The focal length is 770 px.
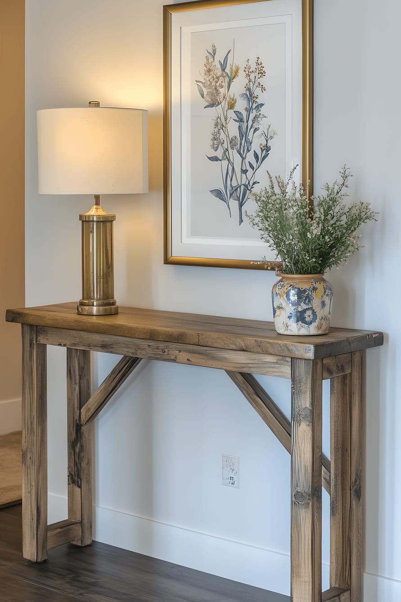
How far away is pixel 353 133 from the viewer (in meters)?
2.36

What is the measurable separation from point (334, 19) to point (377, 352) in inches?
40.7

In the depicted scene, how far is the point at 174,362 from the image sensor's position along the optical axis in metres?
2.46

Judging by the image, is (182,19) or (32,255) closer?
(182,19)

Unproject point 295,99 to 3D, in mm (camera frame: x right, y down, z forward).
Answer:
(301, -641, 2452)

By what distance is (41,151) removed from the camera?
2661 mm

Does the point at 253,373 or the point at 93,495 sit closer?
the point at 253,373

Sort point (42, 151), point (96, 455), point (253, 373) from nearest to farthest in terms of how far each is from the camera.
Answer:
1. point (253, 373)
2. point (42, 151)
3. point (96, 455)

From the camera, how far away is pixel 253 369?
7.18ft

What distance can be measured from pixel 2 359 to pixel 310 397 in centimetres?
296

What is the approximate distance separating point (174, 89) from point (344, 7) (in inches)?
26.4

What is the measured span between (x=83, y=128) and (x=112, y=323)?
659 millimetres

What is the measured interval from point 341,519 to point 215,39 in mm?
1628

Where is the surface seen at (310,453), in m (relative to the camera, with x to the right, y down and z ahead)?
(0.30, 0.42, 2.11)

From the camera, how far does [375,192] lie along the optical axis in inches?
92.0

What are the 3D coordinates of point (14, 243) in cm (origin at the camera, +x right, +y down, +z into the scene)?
(-113, -35, 469)

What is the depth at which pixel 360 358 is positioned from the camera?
7.68 ft

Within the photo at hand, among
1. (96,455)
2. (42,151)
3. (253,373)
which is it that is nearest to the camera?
(253,373)

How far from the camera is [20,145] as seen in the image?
4.67 m

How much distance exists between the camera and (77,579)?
270cm

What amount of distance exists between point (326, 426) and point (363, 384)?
8.3 inches

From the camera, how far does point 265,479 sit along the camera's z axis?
8.71 feet
